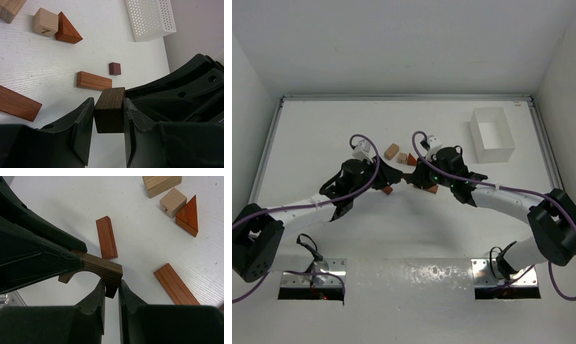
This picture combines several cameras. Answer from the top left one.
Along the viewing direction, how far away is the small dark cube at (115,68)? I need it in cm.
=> 34.4
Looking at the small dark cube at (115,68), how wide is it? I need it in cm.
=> 3.1
